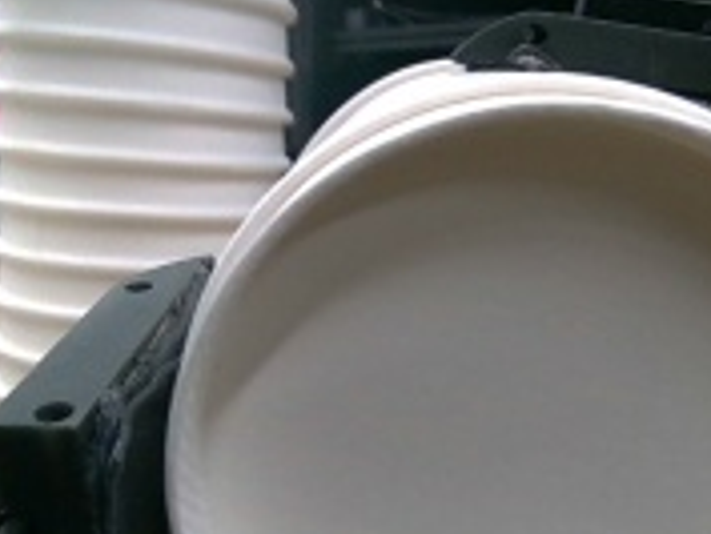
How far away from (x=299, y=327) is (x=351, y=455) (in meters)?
0.014

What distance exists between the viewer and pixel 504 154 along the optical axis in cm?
8.1

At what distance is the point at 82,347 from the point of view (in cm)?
8.8

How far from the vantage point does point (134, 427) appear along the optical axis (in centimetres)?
8.3

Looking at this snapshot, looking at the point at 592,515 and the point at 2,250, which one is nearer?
the point at 592,515

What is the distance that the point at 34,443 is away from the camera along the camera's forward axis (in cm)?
7.4

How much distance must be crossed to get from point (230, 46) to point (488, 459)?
7.10 inches

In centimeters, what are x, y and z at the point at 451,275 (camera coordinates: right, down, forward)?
(1.0, 0.1, 8.4)

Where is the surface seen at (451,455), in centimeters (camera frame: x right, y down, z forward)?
(1.0, 1.9, 8.5)

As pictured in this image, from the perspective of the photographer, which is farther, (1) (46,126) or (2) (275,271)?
(1) (46,126)

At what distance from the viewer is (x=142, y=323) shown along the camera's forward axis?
93 millimetres

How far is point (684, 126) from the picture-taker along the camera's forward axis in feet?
0.247

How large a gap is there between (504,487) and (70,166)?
17.9 cm

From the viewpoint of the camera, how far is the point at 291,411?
0.086m

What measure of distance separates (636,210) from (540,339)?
15 millimetres

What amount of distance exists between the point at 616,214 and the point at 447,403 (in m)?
0.024

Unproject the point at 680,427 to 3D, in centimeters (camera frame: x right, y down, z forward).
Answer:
(3.2, 1.6, 8.2)

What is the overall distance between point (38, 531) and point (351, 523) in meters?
0.029

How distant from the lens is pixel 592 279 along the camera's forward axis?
0.271 feet

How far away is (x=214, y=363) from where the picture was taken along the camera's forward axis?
3.38 inches

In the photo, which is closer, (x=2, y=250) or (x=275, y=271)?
(x=275, y=271)
